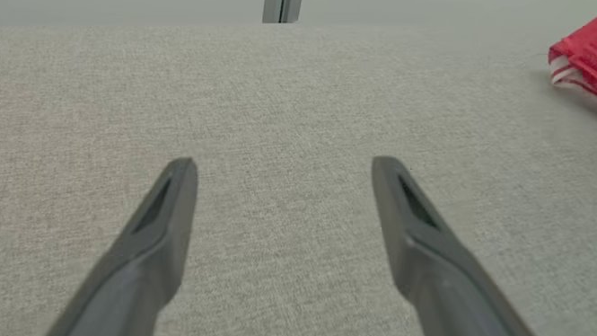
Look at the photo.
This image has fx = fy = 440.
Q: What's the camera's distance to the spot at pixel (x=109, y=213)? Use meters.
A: 0.192 meters
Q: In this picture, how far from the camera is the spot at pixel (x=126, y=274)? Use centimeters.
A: 7.4 centimeters
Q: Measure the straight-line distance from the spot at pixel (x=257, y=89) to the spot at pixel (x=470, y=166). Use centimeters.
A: 14.0 centimeters
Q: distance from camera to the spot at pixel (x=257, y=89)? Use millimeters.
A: 288 millimeters
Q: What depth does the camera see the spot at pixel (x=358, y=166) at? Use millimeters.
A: 239 millimeters
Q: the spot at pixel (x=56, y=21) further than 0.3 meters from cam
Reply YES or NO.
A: YES
